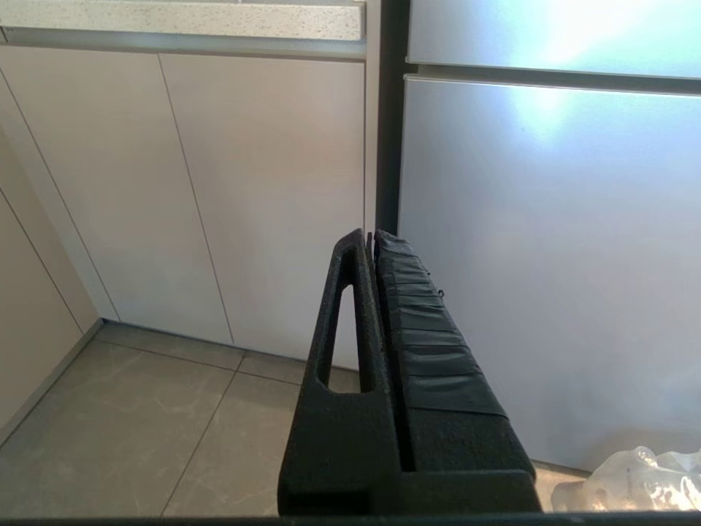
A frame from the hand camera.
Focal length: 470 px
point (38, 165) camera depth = 89 cm
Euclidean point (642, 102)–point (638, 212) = 14 cm
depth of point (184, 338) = 122 cm
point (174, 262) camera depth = 97 cm
